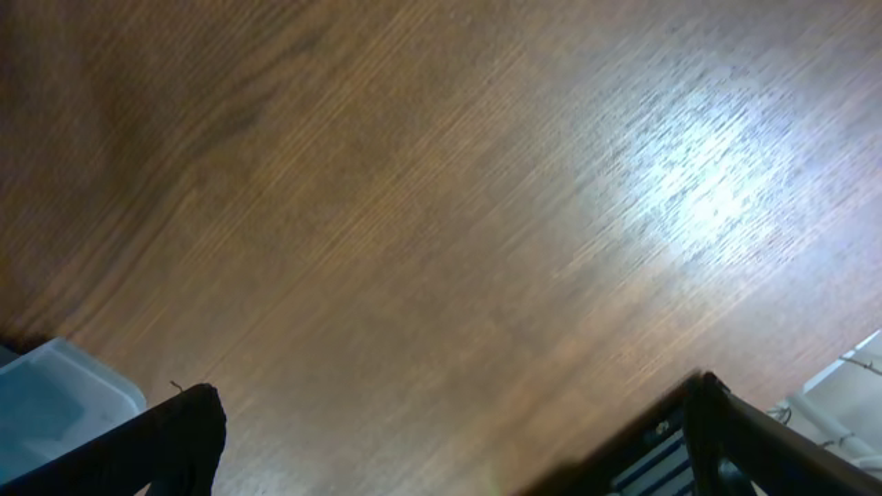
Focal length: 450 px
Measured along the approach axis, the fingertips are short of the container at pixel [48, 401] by 135 mm.
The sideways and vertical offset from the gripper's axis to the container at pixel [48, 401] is 240 mm to the left and 129 mm down.
